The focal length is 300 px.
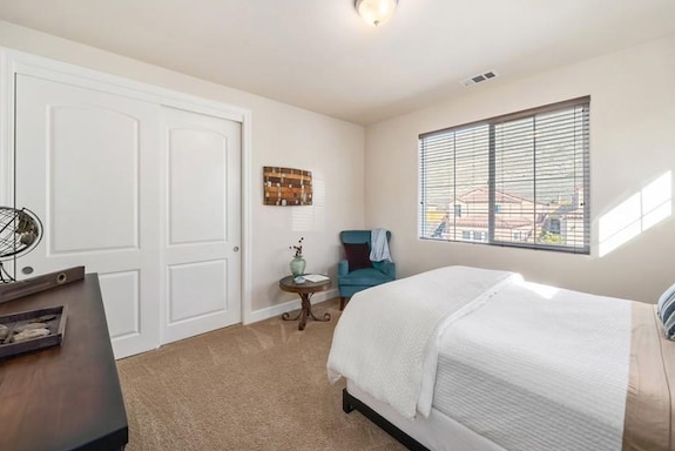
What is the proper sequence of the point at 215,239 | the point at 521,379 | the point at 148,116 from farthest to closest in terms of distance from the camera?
the point at 215,239, the point at 148,116, the point at 521,379

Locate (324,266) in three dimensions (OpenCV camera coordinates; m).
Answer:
(-0.17, 0.54, 4.05)

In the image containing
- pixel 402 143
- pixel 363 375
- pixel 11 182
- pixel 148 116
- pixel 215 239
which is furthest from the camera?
pixel 402 143

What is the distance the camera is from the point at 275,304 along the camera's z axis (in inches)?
140

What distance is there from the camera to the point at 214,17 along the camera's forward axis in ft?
6.45

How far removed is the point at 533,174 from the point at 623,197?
2.30ft

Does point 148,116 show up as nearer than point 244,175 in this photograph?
Yes

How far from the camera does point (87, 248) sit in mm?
2400

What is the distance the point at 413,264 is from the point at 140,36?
351 cm

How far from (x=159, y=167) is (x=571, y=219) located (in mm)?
3733

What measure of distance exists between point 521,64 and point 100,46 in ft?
11.4

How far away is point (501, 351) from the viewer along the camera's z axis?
1200mm

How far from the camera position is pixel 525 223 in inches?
114

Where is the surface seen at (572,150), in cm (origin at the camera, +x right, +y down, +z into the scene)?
(211, -67, 261)

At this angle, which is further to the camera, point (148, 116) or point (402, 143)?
point (402, 143)

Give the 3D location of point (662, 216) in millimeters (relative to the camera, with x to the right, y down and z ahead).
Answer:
(2429, -68, 2162)

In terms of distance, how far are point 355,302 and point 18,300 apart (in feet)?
5.09

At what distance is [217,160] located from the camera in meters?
3.09

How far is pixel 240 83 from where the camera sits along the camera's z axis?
3.01 meters

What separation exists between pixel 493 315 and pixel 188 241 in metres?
2.68

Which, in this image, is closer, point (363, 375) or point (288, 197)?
point (363, 375)

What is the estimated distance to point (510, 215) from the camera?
3.02 m

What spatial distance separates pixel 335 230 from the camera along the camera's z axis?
4156 mm
